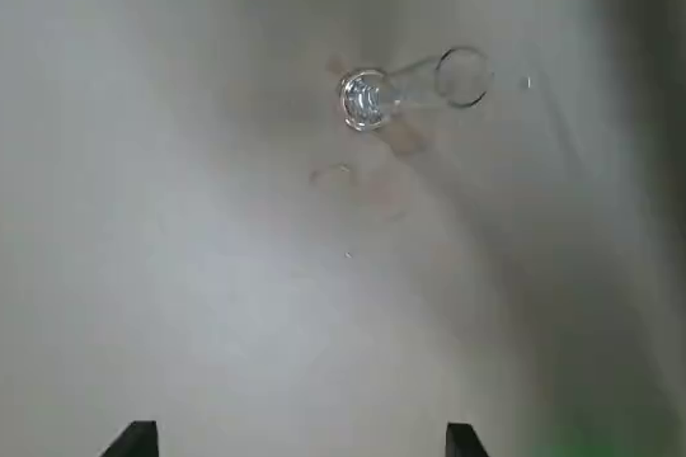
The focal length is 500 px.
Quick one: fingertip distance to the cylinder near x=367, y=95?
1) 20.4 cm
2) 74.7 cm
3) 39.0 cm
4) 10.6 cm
3) 39.0 cm
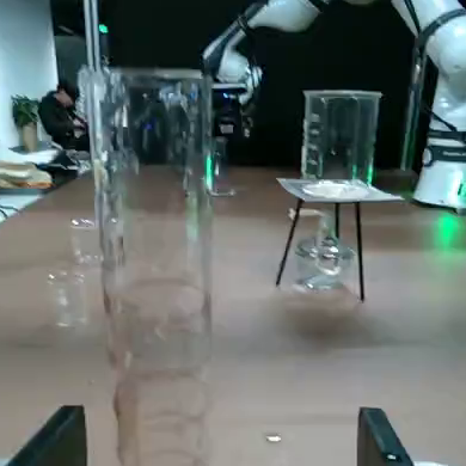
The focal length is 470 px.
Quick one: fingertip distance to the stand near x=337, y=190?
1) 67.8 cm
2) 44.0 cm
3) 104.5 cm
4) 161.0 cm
2) 44.0 cm
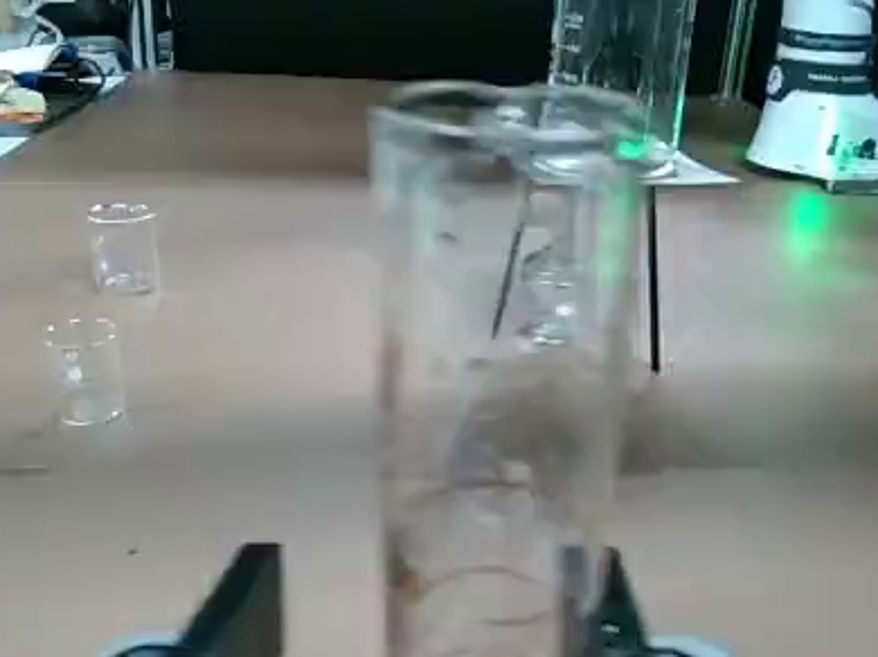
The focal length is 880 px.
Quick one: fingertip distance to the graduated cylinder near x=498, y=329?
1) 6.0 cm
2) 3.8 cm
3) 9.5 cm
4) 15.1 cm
1) 6.0 cm
